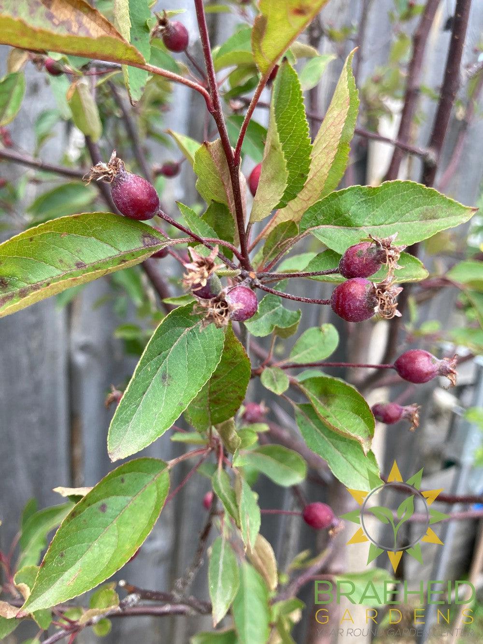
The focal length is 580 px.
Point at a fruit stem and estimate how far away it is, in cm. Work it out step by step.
Position in the image: (291, 296)
Edges: (254, 285), (330, 303)
Span in pixels = √((330 - 254)² + (303 - 285)²) = 78 px
Actual span ≈ 1.8 cm
Depth = focal length · actual span / span in pixels = 580 · 1.8 / 78 = 13.4 cm
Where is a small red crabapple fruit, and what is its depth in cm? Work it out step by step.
Position in the image: (127, 189)
Edges: (98, 163), (154, 214)
Span in pixels = √((154 - 98)² + (214 - 163)²) = 76 px
Actual span ≈ 1.6 cm
Depth = focal length · actual span / span in pixels = 580 · 1.6 / 76 = 12.2 cm
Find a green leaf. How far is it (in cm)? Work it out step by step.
Position in the image: (382, 214)
Edges: (300, 222), (473, 208)
Span in pixels = √((473 - 300)² + (222 - 208)²) = 174 px
Actual span ≈ 4.1 cm
Depth = focal length · actual span / span in pixels = 580 · 4.1 / 174 = 13.7 cm
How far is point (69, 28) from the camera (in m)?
0.097
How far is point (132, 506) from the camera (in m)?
0.155
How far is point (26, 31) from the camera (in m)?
0.094
